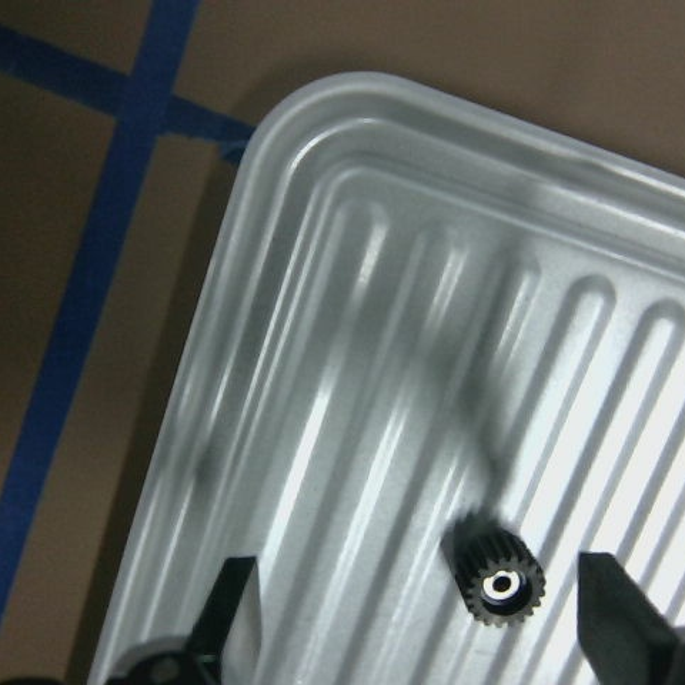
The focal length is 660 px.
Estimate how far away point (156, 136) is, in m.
0.155
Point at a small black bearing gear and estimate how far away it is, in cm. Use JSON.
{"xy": [498, 574], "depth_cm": 17.0}
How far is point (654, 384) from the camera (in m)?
0.171
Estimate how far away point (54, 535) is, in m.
0.174
